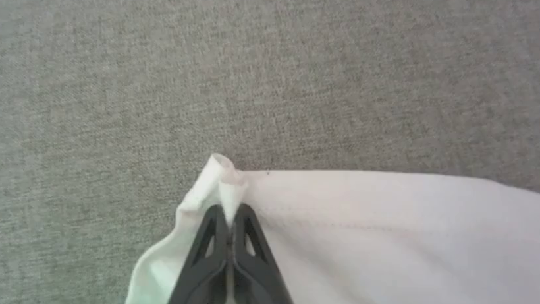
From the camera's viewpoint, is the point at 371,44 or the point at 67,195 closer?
the point at 67,195

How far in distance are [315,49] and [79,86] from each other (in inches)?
3.93

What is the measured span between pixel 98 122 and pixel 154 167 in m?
0.031

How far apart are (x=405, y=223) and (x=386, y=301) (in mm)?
26

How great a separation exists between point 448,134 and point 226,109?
3.34 inches

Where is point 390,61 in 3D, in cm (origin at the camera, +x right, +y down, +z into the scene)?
(4.8, -3.7, 13.8)

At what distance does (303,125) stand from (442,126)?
0.053 m

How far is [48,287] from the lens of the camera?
10.7cm

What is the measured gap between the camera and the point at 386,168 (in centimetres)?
12.3

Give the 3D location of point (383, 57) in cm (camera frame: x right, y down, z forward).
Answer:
(4.6, -3.8, 13.9)

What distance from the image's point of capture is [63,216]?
114mm

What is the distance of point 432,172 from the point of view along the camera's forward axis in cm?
12.4

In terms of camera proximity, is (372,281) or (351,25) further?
(351,25)

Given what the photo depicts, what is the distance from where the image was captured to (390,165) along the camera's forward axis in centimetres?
12.4

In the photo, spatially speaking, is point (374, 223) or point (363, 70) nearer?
point (374, 223)

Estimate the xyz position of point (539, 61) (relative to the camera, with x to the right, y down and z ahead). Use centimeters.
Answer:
(11.1, -3.7, 14.1)

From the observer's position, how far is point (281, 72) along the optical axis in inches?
5.32

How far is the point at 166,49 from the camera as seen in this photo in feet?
0.452

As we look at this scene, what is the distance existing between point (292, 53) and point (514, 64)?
0.297 feet

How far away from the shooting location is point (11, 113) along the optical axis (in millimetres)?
126

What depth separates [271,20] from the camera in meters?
0.144
